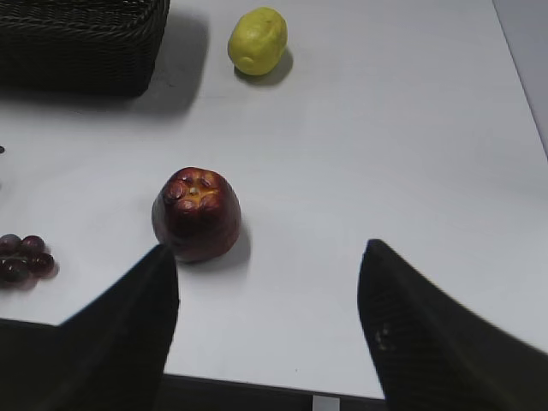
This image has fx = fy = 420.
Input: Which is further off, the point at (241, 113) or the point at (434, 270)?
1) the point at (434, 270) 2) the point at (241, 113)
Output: 2
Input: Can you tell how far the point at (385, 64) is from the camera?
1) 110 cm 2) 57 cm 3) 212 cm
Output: 2
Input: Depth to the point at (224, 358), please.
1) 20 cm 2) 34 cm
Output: 2
